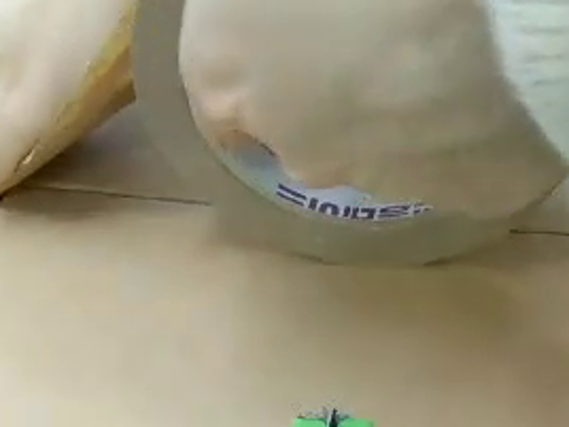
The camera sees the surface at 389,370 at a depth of 18.1 centimetres.
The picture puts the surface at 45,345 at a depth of 20.8 centimetres.
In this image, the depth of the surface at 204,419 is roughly 18.0 centimetres.
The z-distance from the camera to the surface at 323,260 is 21.3 centimetres.
